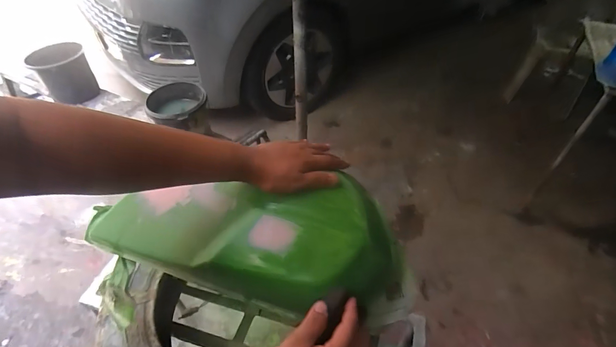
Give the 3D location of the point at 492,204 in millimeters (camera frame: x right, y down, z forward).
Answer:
(869, 148, 1629)

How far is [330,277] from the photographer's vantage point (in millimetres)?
450

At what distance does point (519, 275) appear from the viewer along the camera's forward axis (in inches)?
54.13

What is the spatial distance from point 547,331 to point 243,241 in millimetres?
1309

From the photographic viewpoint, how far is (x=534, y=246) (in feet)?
4.695

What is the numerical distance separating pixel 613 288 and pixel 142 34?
2286 millimetres

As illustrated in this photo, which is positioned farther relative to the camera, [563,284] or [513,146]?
[513,146]

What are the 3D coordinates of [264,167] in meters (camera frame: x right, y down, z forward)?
(-0.059, -0.008, 0.468)

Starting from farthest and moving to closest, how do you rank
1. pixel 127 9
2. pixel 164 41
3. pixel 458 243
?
pixel 127 9 → pixel 164 41 → pixel 458 243

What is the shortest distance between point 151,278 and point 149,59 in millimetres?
1530

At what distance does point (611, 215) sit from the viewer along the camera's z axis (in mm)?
1765

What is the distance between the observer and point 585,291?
124.4 centimetres

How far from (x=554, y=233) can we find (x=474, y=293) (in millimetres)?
431

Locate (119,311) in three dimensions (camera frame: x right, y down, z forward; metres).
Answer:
(-0.306, 0.223, 0.559)

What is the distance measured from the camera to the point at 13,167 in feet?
1.054

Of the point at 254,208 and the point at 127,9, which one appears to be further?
the point at 127,9

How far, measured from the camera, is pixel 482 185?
65.43 inches

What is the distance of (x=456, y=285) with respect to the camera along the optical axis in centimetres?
141.6

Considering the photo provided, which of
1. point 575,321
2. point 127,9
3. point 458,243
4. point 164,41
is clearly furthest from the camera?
point 127,9

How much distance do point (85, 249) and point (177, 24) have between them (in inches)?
49.44

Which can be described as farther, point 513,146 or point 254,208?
point 513,146

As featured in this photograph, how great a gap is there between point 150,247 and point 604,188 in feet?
7.023

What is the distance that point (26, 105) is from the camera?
31.3 centimetres
